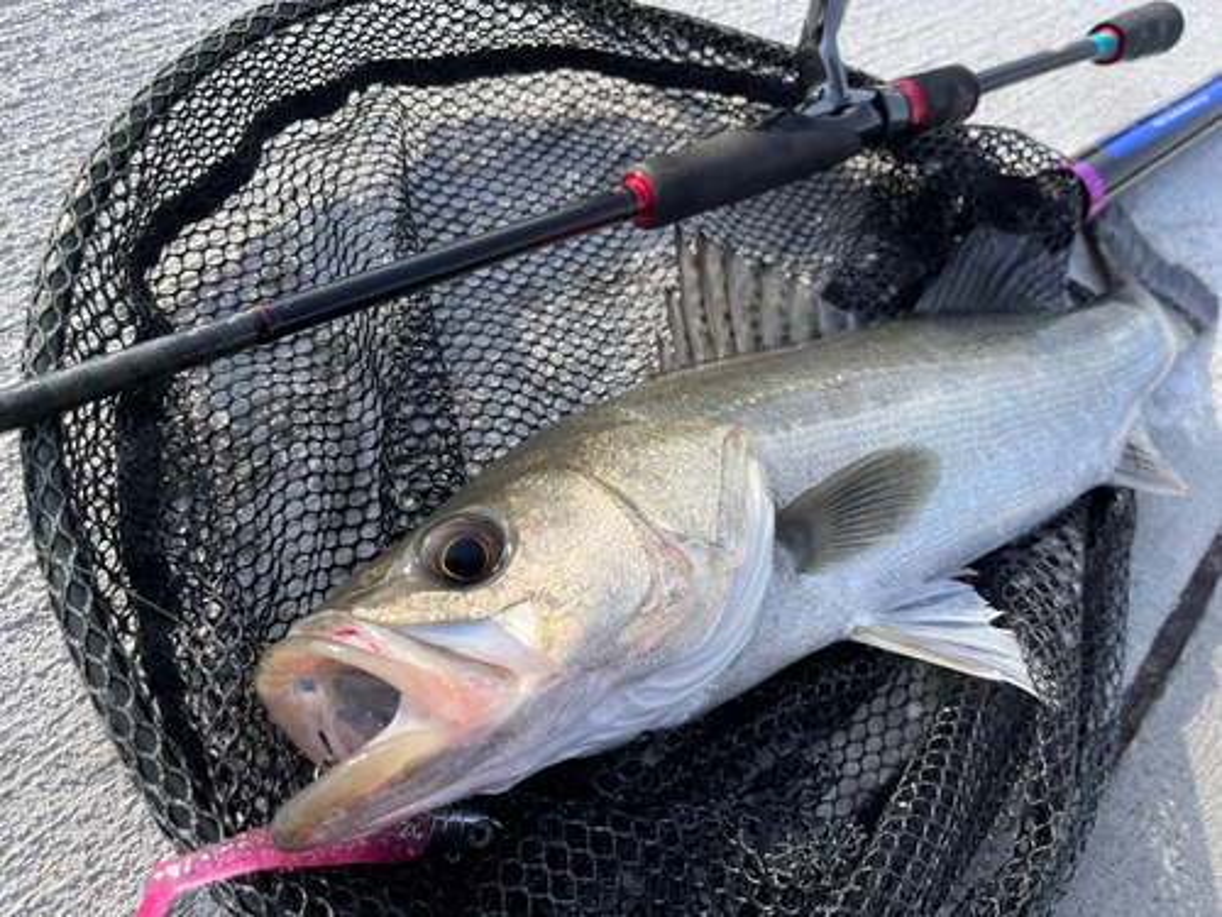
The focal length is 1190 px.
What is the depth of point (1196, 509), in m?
0.734
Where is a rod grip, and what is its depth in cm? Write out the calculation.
Position in the image: (749, 162)
Opposite edges: (639, 218), (878, 121)
Size in pixels = sqrt((878 - 639)^2 + (218 - 121)^2) = 258 px
Actual size ≈ 12.5 cm
Depth = focal length * actual size / size in pixels = 1190 * 12.5 / 258 = 57.7 cm
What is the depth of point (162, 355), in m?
0.452
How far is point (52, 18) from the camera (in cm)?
73.4
